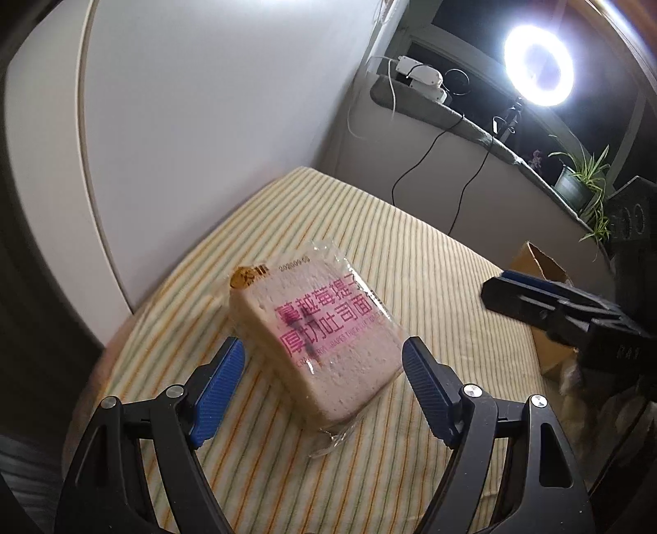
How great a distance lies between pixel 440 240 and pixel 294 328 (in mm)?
291

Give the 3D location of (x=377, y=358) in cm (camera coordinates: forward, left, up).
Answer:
(14.1, -3.2, -5.1)

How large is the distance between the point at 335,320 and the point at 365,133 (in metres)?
0.575

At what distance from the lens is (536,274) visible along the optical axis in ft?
1.006

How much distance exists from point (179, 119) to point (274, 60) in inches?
5.05

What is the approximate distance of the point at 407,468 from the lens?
12.4cm

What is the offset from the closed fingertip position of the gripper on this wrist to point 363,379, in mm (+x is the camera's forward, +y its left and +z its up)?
(2, -23, -25)

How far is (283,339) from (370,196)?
0.926 feet

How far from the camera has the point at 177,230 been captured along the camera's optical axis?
0.616ft

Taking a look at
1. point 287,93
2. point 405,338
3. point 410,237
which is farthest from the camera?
point 410,237

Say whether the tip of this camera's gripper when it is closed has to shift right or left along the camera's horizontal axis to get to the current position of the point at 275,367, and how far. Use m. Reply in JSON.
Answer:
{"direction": "left", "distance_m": 0.029}

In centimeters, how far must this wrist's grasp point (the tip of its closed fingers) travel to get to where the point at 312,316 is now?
1.8

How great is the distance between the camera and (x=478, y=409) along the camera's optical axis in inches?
2.20

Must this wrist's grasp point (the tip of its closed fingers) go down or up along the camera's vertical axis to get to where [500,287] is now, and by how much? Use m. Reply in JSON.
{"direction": "up", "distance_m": 0.027}

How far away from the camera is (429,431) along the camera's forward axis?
0.148 m

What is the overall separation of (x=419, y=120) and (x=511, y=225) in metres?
0.407

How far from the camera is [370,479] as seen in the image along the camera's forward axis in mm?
115

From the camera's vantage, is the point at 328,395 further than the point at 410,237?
No

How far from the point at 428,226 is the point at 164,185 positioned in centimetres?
34.8

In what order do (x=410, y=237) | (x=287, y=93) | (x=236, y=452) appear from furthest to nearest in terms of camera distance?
(x=410, y=237)
(x=287, y=93)
(x=236, y=452)

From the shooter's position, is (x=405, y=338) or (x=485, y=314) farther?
(x=485, y=314)

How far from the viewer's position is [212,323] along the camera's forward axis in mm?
158

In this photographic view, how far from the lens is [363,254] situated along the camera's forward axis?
263 mm

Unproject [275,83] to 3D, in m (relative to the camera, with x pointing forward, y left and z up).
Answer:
(0.210, 0.051, 0.201)

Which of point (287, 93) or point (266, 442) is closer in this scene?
point (266, 442)

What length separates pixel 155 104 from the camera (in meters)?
0.095

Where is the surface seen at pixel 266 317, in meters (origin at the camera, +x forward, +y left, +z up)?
(0.140, 0.033, -0.025)
